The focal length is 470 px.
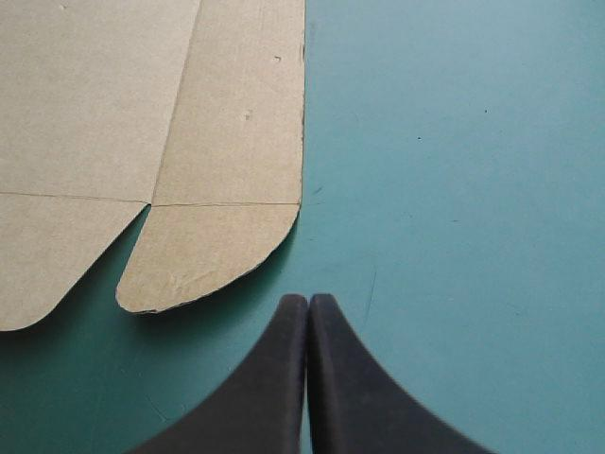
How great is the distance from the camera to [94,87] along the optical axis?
370mm

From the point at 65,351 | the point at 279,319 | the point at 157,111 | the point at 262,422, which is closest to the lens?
the point at 262,422

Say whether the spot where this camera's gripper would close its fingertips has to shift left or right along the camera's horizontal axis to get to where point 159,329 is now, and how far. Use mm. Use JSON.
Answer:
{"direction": "left", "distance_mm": 78}

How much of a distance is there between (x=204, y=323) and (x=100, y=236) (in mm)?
85

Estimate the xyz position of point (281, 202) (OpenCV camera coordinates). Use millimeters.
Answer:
(-13, -1, 296)

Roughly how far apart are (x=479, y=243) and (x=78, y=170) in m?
0.261

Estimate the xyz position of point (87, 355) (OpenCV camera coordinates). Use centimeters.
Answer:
(-11.3, 7.9, 24.9)

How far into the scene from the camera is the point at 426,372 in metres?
0.234

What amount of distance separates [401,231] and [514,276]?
6.6 cm

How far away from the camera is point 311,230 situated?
286 mm

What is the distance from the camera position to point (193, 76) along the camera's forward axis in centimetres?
37.7

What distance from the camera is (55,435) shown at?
0.226 metres

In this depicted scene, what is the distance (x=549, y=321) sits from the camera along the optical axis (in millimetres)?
245

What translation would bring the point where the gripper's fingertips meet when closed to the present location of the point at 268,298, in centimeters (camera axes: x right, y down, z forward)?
(-2.0, 2.0, 13.9)

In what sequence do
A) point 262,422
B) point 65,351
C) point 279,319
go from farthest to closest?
1. point 65,351
2. point 279,319
3. point 262,422

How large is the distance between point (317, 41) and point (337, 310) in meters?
0.338

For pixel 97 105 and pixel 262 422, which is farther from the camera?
pixel 97 105

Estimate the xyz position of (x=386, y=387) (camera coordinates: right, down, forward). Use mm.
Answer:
(14, 30, 78)

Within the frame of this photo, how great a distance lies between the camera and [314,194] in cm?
30.3

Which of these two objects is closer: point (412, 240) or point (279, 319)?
point (279, 319)

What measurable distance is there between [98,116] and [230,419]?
0.330m

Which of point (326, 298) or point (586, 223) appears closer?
point (326, 298)

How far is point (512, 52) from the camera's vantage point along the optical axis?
1.233ft

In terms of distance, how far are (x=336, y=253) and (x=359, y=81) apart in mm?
157

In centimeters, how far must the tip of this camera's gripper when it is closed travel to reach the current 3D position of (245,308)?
14.3

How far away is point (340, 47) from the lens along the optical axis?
0.394m

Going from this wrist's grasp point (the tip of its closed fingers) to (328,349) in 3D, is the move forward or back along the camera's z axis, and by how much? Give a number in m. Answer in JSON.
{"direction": "back", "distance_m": 0.032}
